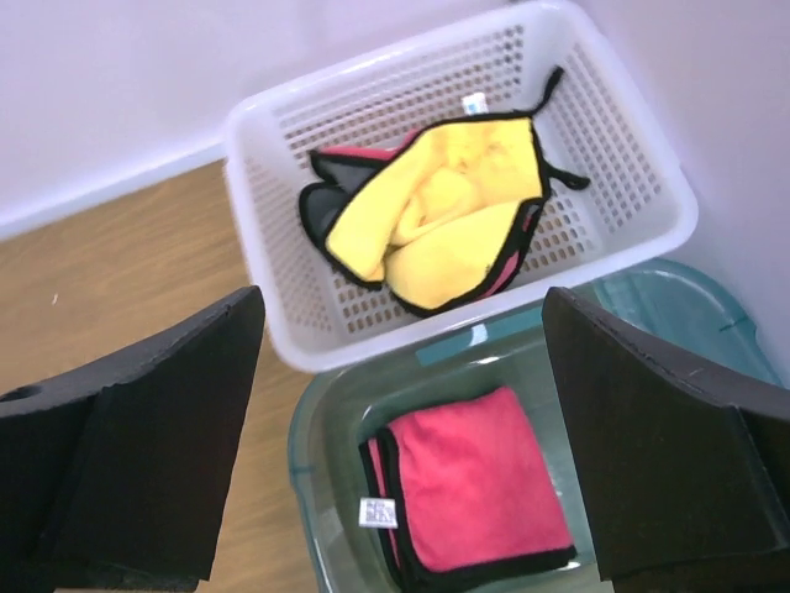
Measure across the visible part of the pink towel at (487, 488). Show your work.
Real size ≈ 13.5 cm
Opposite edges: (396, 514), (548, 472)
Size in pixels = sqrt((548 - 396)^2 + (514 - 472)^2) = 158 px
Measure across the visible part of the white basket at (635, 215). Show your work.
Real size ≈ 36.1 cm
Opposite edges: (243, 251), (646, 108)
Size in pixels = sqrt((646 - 243)^2 + (251 - 108)^2) = 428 px
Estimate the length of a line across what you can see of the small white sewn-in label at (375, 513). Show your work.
Real size ≈ 3.1 cm
Opposite edges: (359, 513), (395, 513)
Size in pixels = 395 - 359 = 36 px
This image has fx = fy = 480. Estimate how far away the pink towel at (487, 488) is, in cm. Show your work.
Depth = focal length * real size / size in pixels = 480 * 13.5 / 158 = 41.0 cm
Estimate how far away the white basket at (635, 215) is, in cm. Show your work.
Depth = focal length * real size / size in pixels = 480 * 36.1 / 428 = 40.5 cm
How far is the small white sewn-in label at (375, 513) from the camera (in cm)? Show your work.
Depth = focal length * real size / size in pixels = 480 * 3.1 / 36 = 41.3 cm
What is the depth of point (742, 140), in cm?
30.3
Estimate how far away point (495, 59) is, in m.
0.504
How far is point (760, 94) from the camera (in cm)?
28.1
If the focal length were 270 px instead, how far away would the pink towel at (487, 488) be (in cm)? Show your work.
Depth = focal length * real size / size in pixels = 270 * 13.5 / 158 = 23.1 cm
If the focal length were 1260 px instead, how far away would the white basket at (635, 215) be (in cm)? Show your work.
Depth = focal length * real size / size in pixels = 1260 * 36.1 / 428 = 106.3 cm
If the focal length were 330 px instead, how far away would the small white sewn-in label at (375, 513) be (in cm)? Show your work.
Depth = focal length * real size / size in pixels = 330 * 3.1 / 36 = 28.4 cm
